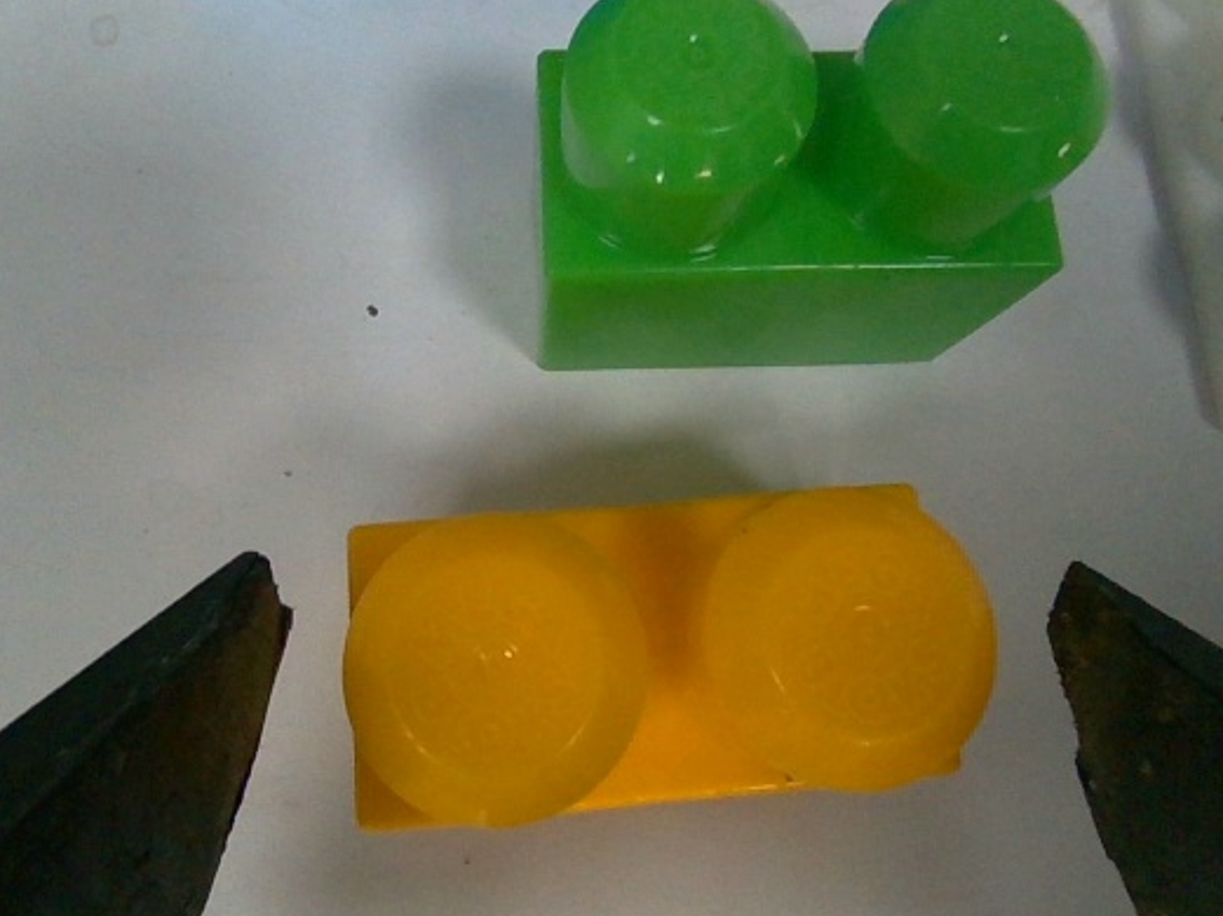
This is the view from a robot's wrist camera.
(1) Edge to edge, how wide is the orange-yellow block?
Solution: Roughly 0.029m
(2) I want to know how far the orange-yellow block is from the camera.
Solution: Roughly 0.075m
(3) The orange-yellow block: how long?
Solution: Roughly 0.055m
